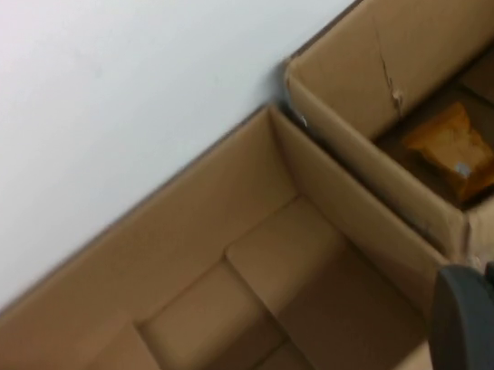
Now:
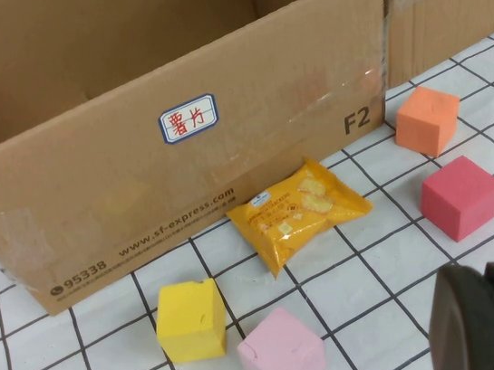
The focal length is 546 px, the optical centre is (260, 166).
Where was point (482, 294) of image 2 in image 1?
on the gripper
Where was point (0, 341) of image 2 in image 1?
out of view
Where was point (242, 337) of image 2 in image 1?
out of view
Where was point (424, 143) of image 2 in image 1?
out of view
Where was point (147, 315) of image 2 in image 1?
out of view
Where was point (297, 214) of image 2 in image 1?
out of view
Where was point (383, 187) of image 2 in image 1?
out of view
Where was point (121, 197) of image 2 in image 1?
out of view
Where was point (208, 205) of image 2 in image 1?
out of view
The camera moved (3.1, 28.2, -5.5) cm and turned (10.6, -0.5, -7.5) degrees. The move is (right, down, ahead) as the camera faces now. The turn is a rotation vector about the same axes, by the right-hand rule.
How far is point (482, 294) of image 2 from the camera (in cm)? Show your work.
Match in image 1: it moves with the camera, so can't triangulate
Depth ~ 9.6 cm
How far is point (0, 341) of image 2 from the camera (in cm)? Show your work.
Match in image 1: out of view, so can't triangulate
Depth ~ 37.9 cm
